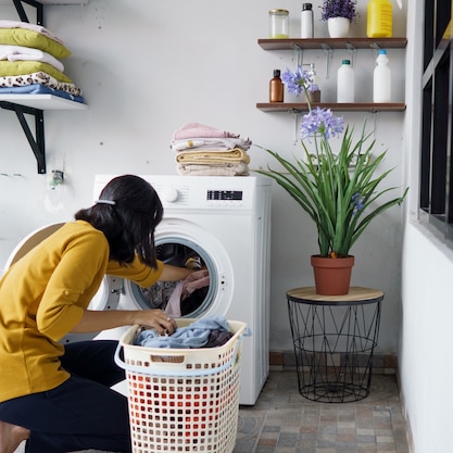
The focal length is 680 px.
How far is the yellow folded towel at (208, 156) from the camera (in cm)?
292.0
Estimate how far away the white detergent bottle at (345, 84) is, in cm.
323.2
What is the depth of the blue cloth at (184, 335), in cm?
210.2
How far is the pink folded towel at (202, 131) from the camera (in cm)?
294.9
